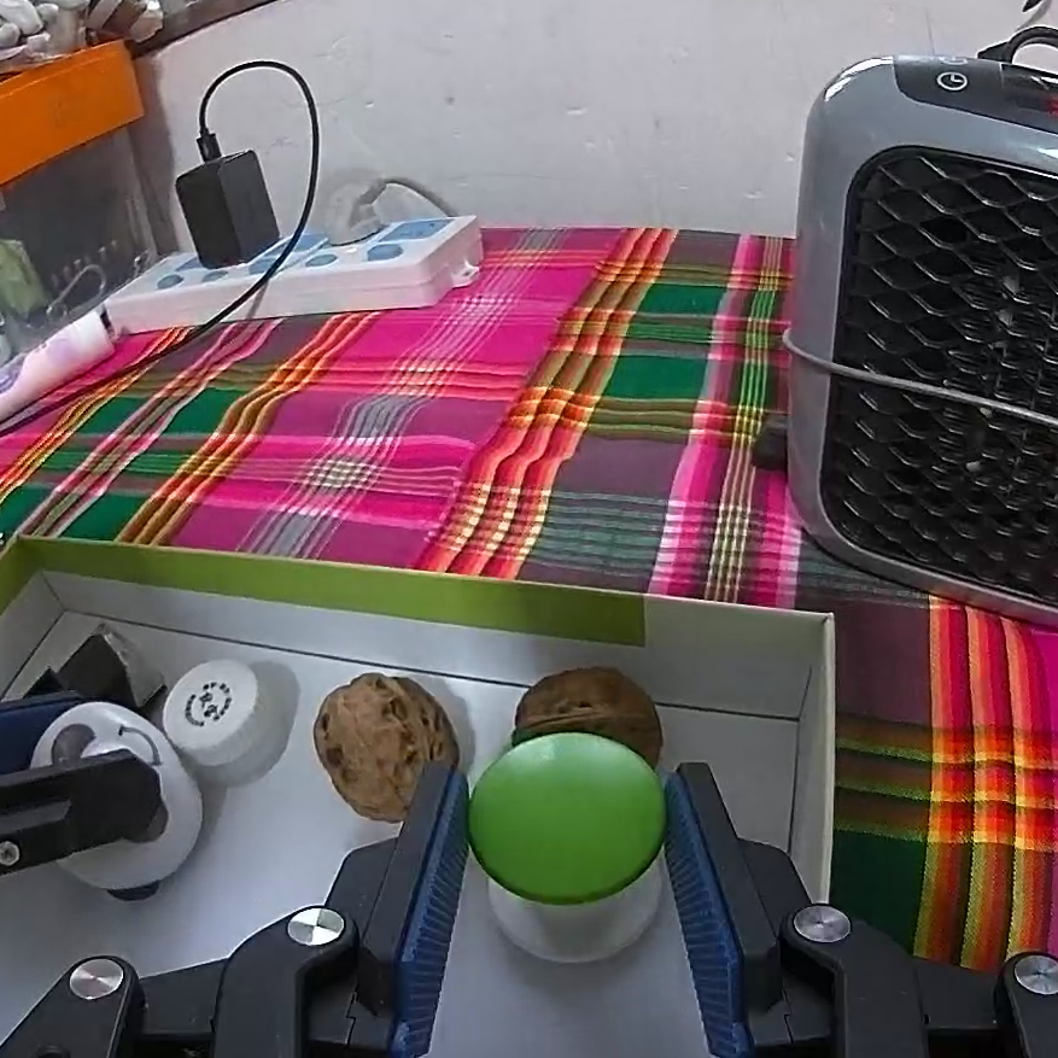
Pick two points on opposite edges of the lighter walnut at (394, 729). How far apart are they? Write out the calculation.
True span ≈ 2.8 cm
Edges: (334, 787), (431, 695)
Apparent span = √((431 - 334)² + (787 - 695)²) = 134 px
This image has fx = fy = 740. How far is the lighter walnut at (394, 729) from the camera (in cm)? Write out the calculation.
Depth = focal length · true span / apparent span = 740 · 2.8 / 134 = 15.5 cm
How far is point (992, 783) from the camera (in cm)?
14.1
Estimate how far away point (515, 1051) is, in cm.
11.8
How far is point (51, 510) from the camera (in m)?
0.270
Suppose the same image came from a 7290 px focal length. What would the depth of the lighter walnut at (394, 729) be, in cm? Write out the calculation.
Depth = focal length · true span / apparent span = 7290 · 2.8 / 134 = 152.3 cm
